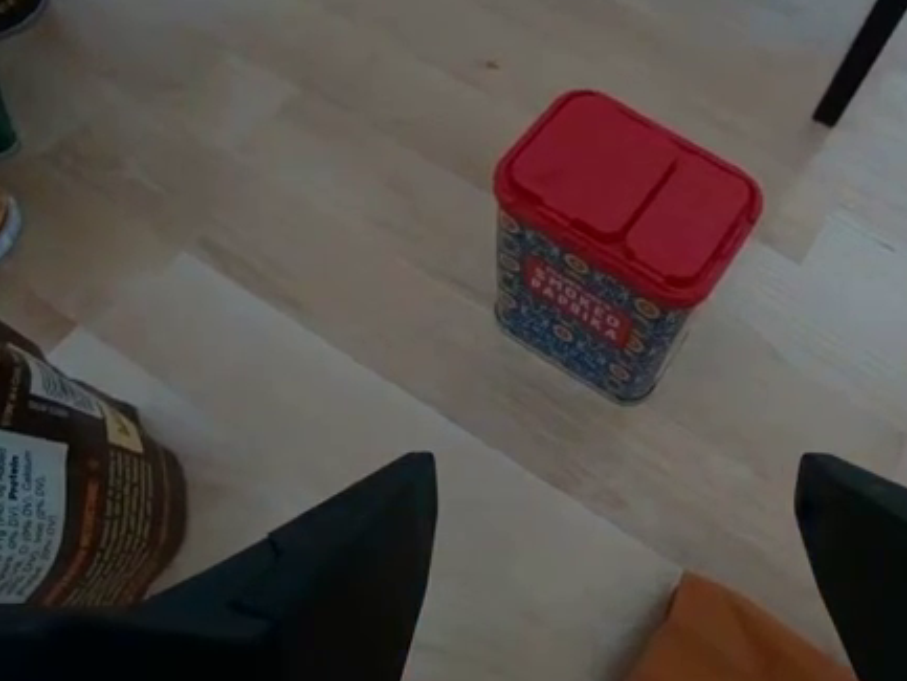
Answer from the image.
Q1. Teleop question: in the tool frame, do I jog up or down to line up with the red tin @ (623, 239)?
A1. up

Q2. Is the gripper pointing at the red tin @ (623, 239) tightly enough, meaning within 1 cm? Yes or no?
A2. no

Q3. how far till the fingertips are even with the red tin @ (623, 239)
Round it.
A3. approximately 8 cm

